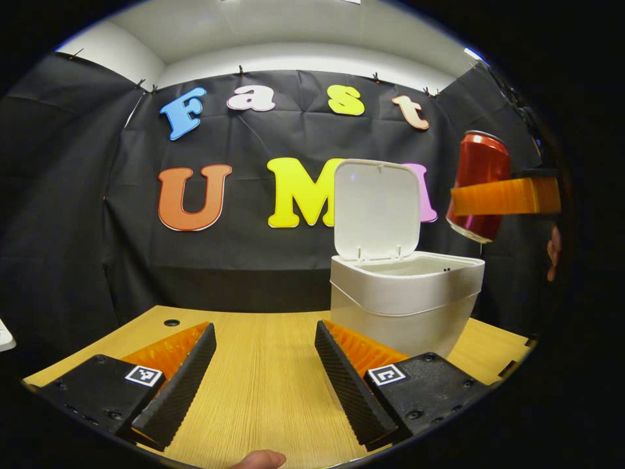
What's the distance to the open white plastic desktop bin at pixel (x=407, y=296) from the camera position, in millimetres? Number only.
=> 178
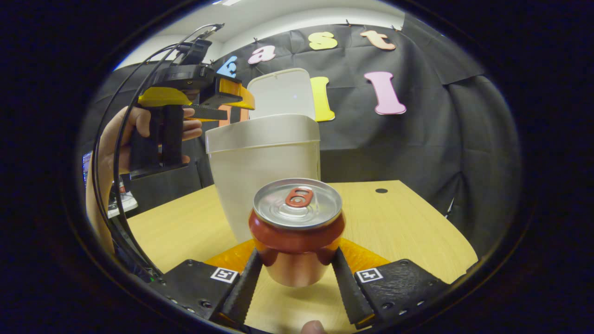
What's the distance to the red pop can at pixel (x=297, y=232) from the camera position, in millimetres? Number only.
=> 75
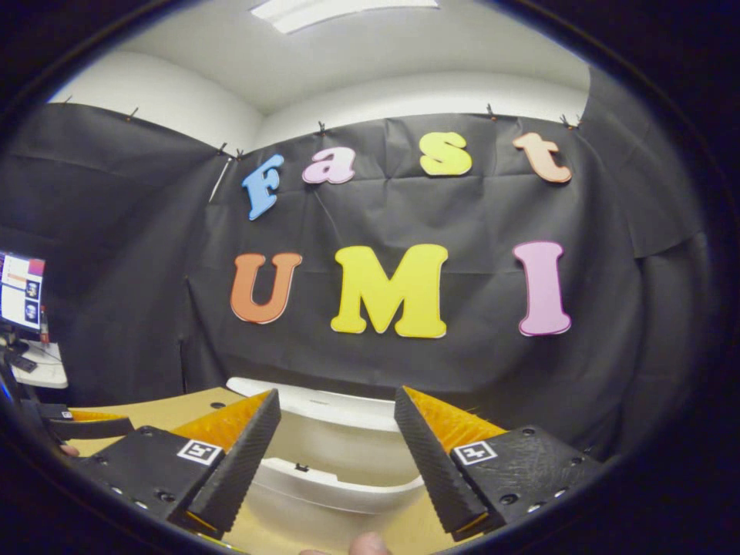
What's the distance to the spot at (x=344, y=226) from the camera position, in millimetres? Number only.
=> 810
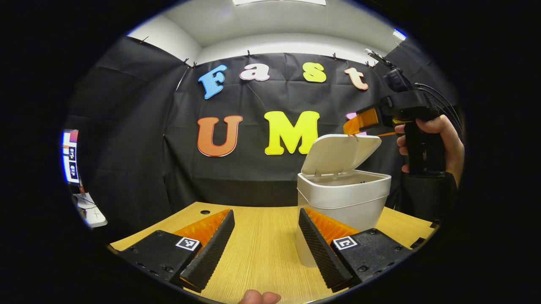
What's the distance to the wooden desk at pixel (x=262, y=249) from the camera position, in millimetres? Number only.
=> 318
